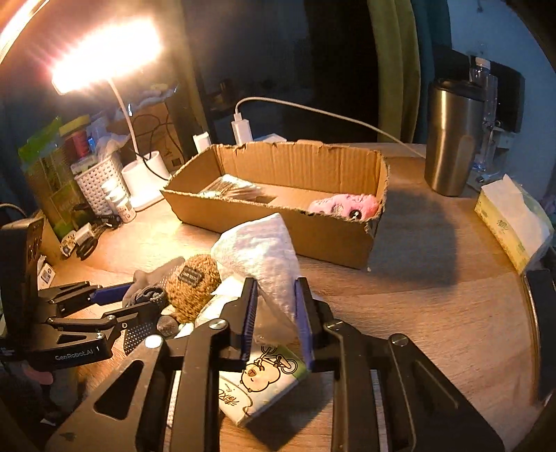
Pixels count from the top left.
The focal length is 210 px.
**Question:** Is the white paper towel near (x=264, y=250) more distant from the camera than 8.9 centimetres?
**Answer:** Yes

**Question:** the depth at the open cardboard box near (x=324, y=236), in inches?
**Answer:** Roughly 6.9 inches.

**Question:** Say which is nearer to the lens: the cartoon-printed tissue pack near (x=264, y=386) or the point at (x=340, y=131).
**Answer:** The cartoon-printed tissue pack near (x=264, y=386) is nearer the lens.

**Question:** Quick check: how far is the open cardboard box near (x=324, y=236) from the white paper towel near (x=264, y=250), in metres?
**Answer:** Somewhere around 0.072 metres.

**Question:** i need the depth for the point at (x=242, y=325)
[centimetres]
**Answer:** 7.8 centimetres or so.

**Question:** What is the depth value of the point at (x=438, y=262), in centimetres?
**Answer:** Estimated at 17.2 centimetres.

